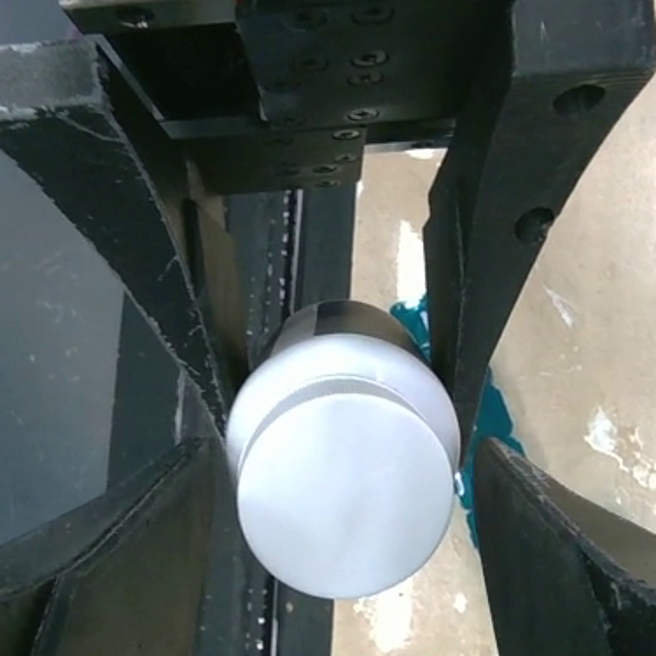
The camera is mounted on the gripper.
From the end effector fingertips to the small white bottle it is 3.0 cm.
